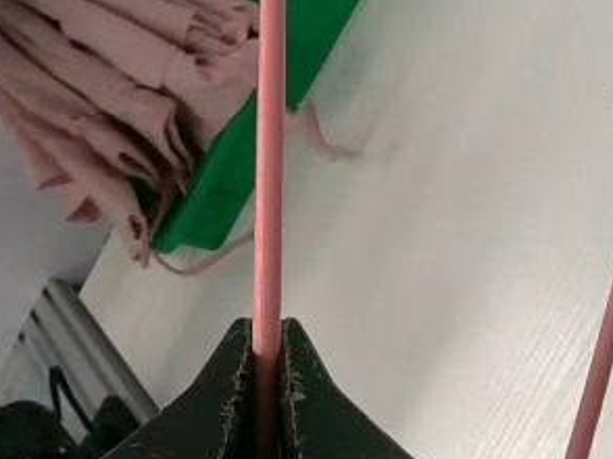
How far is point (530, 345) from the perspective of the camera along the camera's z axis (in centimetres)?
46.8

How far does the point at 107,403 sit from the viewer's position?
0.726 meters

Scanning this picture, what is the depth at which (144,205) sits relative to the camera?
0.681m

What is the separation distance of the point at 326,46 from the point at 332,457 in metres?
0.595

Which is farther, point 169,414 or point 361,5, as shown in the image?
point 361,5

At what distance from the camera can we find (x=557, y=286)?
465 millimetres

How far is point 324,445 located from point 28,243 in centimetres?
82.7

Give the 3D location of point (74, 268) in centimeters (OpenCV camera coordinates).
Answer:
(-25.9, 4.3, 90.4)

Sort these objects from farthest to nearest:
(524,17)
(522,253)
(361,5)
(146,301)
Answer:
(146,301), (361,5), (524,17), (522,253)

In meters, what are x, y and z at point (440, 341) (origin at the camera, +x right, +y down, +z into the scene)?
(0.083, 0.069, 0.511)

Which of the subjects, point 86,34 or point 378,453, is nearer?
point 378,453

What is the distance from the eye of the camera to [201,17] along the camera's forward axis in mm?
614

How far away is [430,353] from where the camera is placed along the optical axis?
0.513 meters

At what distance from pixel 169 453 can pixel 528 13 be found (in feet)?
1.647

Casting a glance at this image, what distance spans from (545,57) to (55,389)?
0.559 meters

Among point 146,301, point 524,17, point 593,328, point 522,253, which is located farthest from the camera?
point 146,301

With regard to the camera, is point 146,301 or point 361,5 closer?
point 361,5

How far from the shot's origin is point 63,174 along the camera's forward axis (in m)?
0.661

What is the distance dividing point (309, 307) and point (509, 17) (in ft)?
0.800

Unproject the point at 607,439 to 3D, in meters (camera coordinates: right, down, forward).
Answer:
(0.154, 0.107, 0.422)

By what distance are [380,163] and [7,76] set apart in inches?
11.19

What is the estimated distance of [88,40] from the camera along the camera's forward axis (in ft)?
1.988

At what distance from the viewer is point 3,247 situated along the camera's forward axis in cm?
84.6
